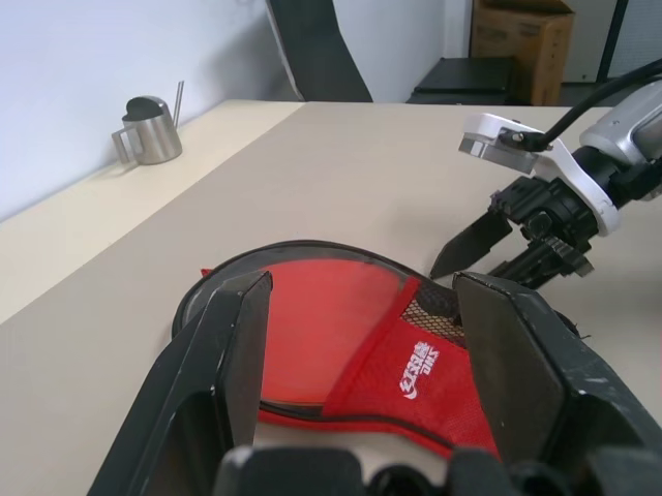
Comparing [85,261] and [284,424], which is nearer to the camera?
[284,424]

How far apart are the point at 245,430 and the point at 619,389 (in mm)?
61

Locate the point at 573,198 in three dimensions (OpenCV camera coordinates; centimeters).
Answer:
(14.4, -3.0, 23.6)

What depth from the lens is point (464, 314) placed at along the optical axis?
9.9cm

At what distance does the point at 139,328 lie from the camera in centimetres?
31.9

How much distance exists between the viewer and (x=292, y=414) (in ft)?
0.77

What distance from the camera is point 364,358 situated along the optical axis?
0.839ft

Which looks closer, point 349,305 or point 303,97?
point 349,305

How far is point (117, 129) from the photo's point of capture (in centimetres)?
67.5

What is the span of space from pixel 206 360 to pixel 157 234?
415mm

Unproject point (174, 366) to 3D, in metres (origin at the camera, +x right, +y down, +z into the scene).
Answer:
(-0.024, 0.018, 0.064)

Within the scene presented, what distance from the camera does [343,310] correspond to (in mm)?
294

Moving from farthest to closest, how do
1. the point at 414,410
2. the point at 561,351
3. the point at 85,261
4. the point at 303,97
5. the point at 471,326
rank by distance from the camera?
the point at 303,97 > the point at 85,261 > the point at 414,410 > the point at 471,326 > the point at 561,351

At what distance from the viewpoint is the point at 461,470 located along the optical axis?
54 millimetres

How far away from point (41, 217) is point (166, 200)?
17.1 centimetres

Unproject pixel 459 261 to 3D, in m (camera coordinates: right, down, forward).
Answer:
(0.099, 0.009, 0.308)

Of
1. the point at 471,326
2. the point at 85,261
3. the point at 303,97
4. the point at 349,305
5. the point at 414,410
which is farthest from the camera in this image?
the point at 303,97

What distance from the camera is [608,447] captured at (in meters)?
0.06

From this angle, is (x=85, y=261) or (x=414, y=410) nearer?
(x=414, y=410)

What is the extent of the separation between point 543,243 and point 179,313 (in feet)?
0.85

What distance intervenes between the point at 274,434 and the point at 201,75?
29.52 inches

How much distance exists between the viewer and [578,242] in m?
0.24

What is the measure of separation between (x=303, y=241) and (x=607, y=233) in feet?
0.73
